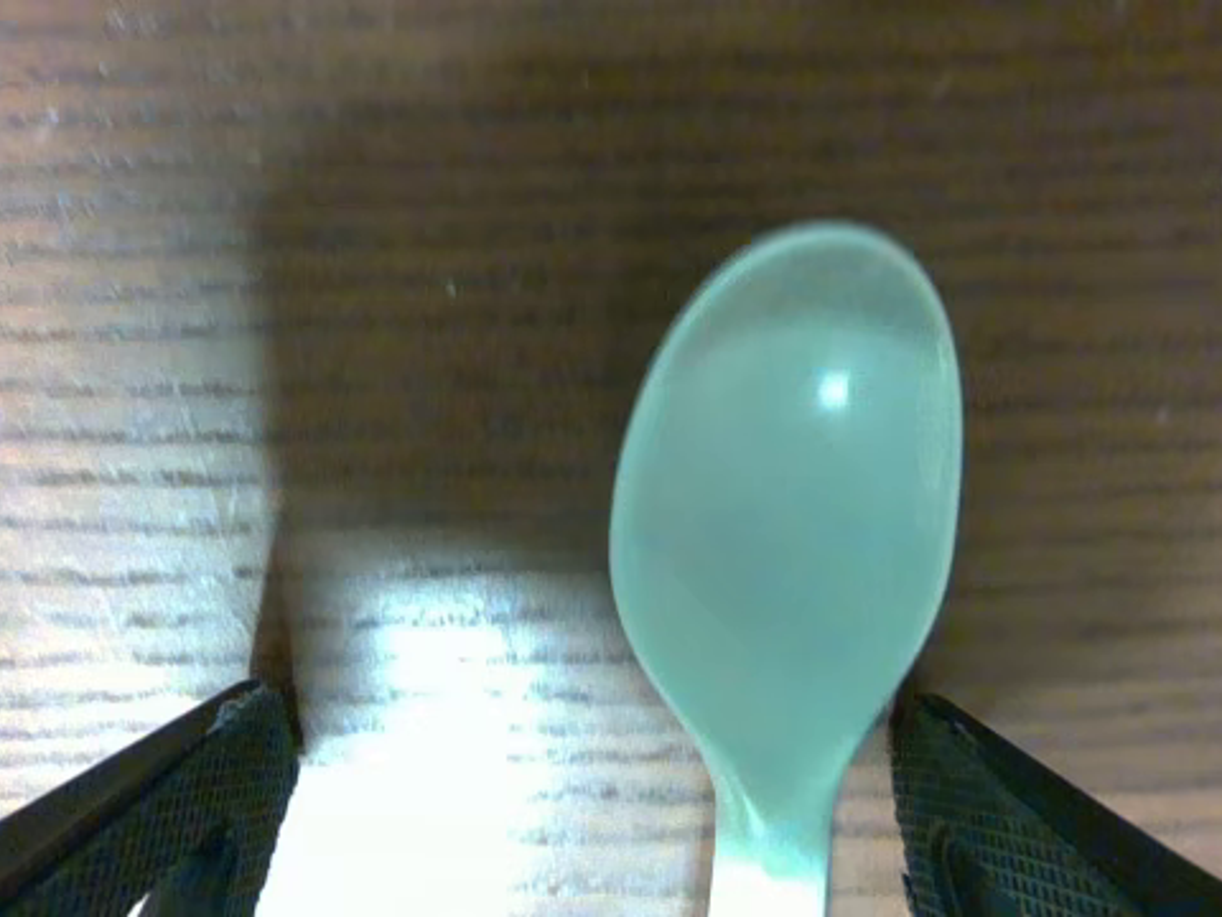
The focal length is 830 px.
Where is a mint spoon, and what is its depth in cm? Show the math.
Position in the image: (787, 472)
Edge pixels: (613, 551), (942, 588)
Apparent size = sqrt((942 - 613)**2 + (588 - 551)**2) = 331 px
Real size ~ 3.2 cm
Depth = focal length * real size / apparent size = 830 * 3.2 / 331 = 8.0 cm
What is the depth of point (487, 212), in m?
0.075
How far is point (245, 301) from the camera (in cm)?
7.8
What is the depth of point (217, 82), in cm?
7.1
